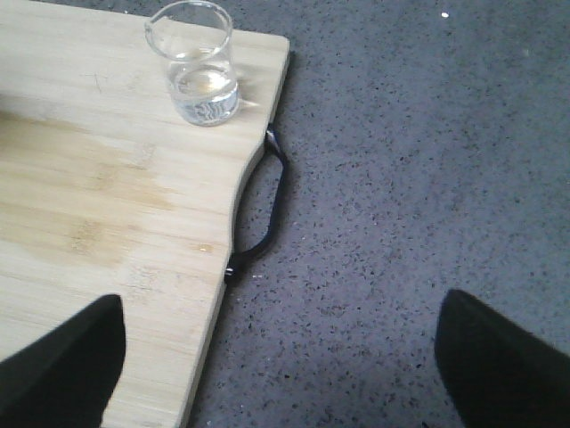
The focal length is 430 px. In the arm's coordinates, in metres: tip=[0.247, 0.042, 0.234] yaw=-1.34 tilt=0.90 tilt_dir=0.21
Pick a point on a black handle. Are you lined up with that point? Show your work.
Black handle: pixel (240, 259)
Spot straight below the gripper: (287, 393)
Gap right in the image ≈ -0.025 m
Gap up in the image ≈ 0.069 m
Image right, in the arm's axes = (cos(yaw), sin(yaw)) = (cos(-1.34), sin(-1.34)) = (0.229, -0.973)
Image up, in the arm's axes = (-sin(yaw), cos(yaw)) = (0.973, 0.229)
Move = gap right × image right + gap up × image up = -0.025 × (0.229, -0.973) + 0.069 × (0.973, 0.229) = (0.061, 0.040) m
Goal = tip + move = (0.247, 0.042) + (0.061, 0.040) = (0.308, 0.082) m
Length of the move = √(0.061² + 0.040²) = 0.073 m
Lined up (within 0.02 m)? 0.073 ≥ 0.02, so no
